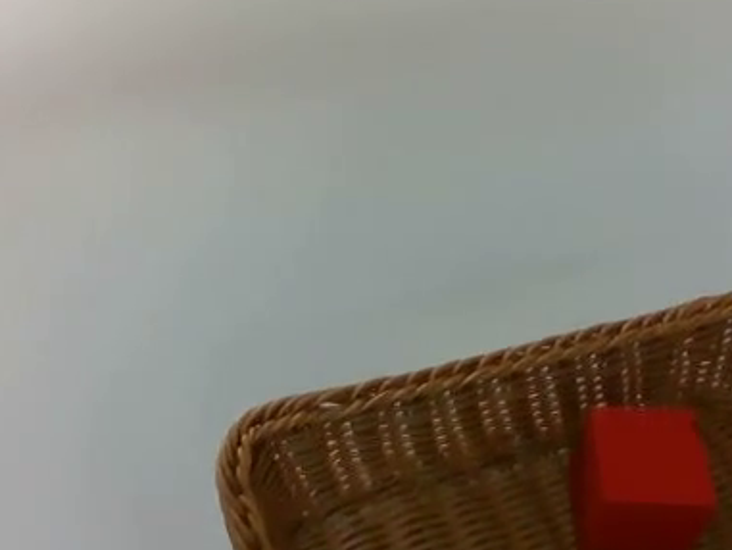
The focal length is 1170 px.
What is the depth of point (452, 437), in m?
0.537
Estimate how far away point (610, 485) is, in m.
0.490
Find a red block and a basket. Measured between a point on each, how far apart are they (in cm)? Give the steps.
Red block: at (642, 485), depth ≈ 49.3 cm
Basket: at (394, 506), depth ≈ 53.5 cm
Gap across the image ≈ 10.6 cm
Depth gap = 53.5 - 49.3 = 4.2 cm
Total distance = √(gap across the image² + depth gap²) = √(10.6² + 4.2²) = 11.4 cm
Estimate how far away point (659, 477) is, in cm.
49.6
